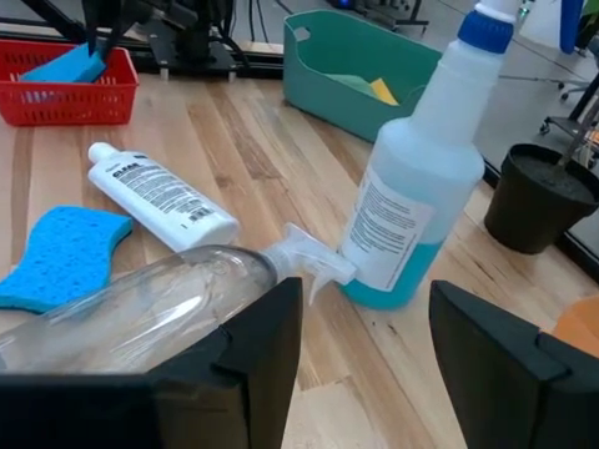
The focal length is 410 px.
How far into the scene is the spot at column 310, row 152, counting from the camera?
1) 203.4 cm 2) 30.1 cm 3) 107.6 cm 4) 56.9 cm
4
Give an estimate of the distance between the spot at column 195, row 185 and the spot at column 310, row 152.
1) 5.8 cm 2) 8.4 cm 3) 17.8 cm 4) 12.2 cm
3
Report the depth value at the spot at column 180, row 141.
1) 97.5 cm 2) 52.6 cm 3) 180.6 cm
2
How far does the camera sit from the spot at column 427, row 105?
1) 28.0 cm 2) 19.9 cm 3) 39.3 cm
1
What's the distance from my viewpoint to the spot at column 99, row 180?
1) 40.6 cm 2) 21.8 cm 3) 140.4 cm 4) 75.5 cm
1
